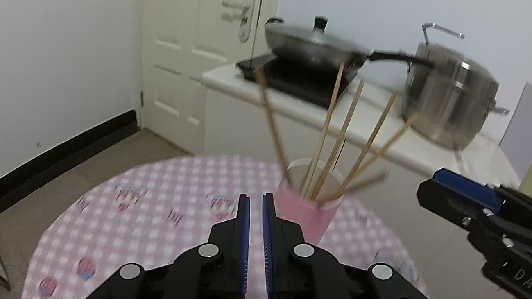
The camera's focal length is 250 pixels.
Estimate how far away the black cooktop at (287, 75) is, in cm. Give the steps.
Actual span ≈ 25.1 cm
Edges: (239, 61), (332, 89)
Span in pixels = √((332 − 239)² + (89 − 61)²) = 97 px
Distance = focal length × actual span ÷ span in pixels = 250 × 25.1 ÷ 97 = 64.7 cm
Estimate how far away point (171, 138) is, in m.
1.647
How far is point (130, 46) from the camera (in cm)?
146.6
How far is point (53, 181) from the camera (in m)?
1.142
